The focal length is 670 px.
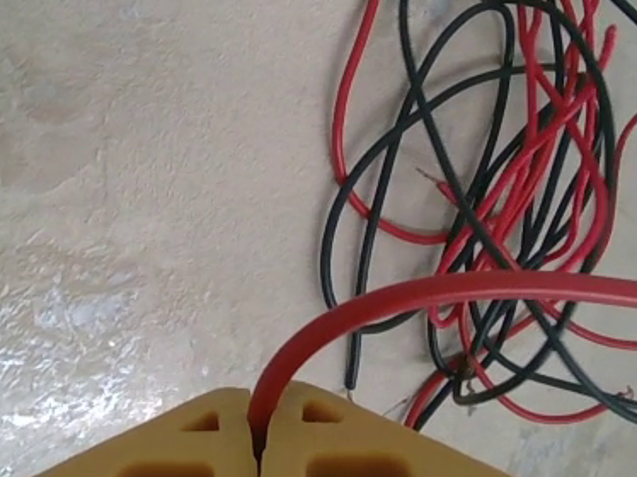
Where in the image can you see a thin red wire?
(530, 287)

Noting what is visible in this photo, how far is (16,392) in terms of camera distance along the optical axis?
0.150 meters

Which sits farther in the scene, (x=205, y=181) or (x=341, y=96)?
(x=341, y=96)

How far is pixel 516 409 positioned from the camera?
30.6cm

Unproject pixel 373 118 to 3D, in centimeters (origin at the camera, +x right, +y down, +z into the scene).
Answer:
(1.7, -3.8, 21.3)

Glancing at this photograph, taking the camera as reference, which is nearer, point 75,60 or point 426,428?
point 75,60

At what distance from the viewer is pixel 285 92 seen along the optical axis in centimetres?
18.6

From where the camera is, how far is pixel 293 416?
0.083 m

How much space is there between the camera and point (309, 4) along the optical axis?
0.185 m

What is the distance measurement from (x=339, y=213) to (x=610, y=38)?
0.557 ft

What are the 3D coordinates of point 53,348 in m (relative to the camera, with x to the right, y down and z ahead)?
(-0.062, 0.026, 0.154)

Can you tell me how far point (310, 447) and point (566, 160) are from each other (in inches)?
10.19

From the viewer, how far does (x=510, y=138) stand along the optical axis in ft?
0.877

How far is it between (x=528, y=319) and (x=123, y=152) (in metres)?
0.206

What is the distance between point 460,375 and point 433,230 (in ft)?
0.195

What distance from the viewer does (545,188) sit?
0.952 ft

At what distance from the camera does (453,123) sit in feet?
0.795

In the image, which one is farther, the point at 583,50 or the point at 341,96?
the point at 583,50
